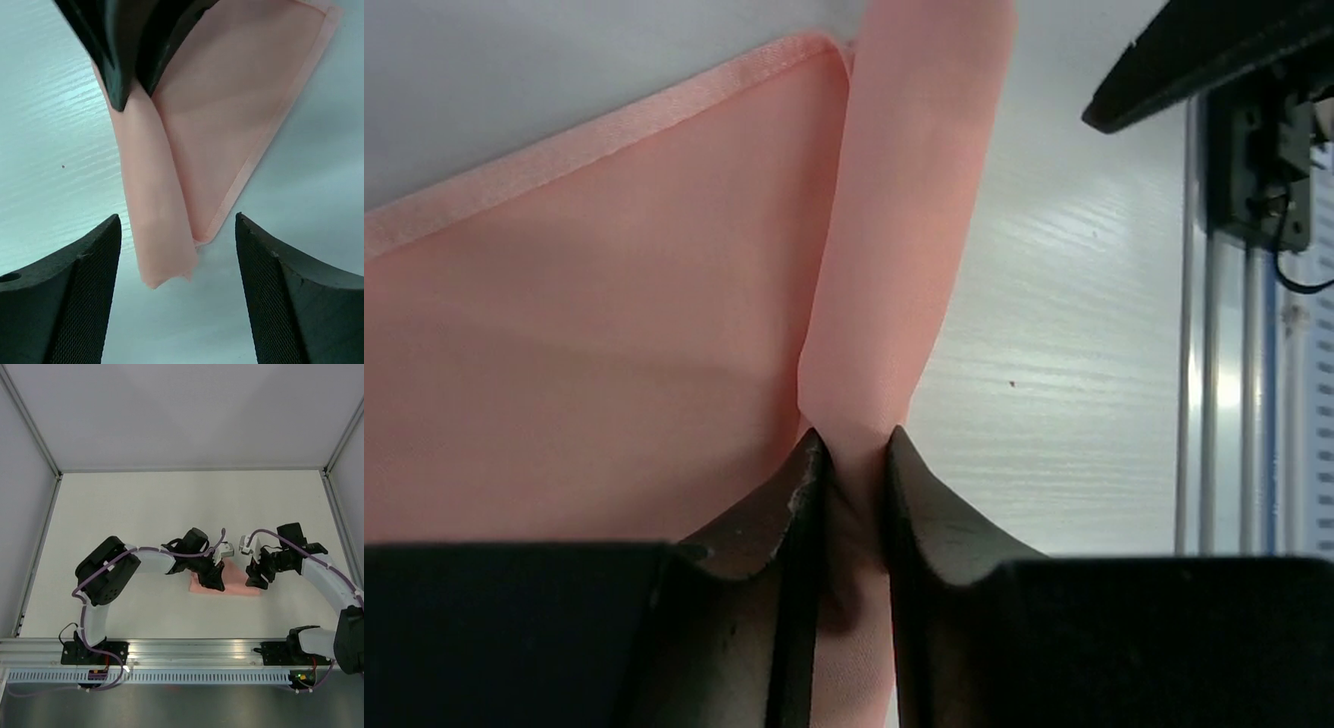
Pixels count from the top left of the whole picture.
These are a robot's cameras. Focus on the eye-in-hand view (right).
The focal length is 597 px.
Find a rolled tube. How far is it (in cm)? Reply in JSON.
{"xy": [913, 227], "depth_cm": 14.2}
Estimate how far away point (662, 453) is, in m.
0.140
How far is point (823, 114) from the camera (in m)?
0.166
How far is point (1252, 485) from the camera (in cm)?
26.2
